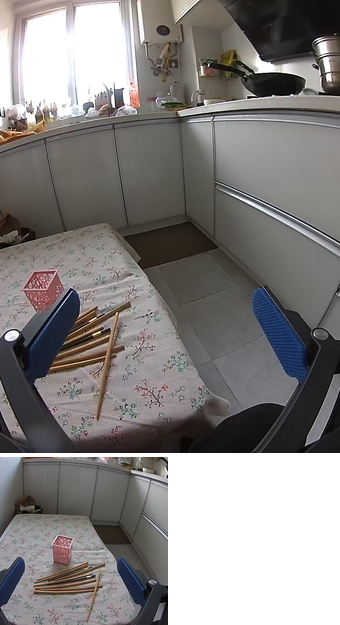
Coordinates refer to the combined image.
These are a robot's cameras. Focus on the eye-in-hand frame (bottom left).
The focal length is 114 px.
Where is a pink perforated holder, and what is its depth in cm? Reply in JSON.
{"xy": [62, 550], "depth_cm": 44.6}
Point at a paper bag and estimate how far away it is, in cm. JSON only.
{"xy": [28, 500], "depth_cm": 106.7}
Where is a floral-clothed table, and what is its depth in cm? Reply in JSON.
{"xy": [27, 535], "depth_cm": 63.4}
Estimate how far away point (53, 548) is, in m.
0.455
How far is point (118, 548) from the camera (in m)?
1.089
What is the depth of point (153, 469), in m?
1.199
